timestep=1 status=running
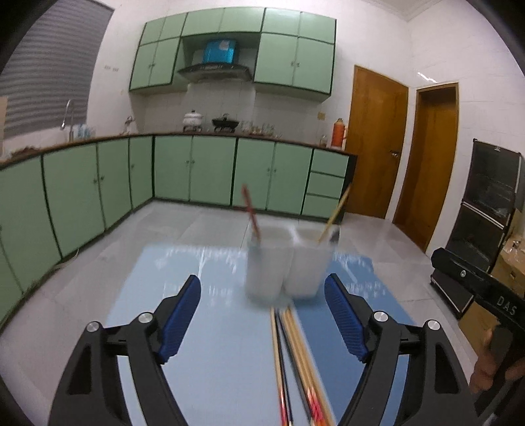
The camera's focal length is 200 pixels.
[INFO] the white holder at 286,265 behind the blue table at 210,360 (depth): 10.6 centimetres
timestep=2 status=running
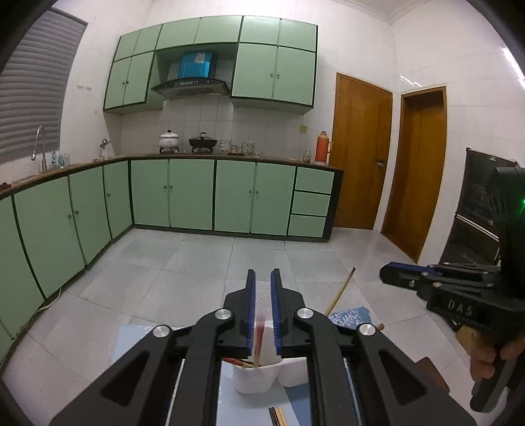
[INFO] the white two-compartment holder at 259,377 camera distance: 21.7 centimetres
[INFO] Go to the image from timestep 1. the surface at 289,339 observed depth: 26.5 centimetres
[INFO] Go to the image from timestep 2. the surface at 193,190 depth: 179.0 centimetres
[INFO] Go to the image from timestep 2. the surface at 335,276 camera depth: 147.2 centimetres
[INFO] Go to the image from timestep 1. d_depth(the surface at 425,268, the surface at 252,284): 108.0 centimetres
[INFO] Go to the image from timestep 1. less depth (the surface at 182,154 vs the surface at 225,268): the surface at 225,268
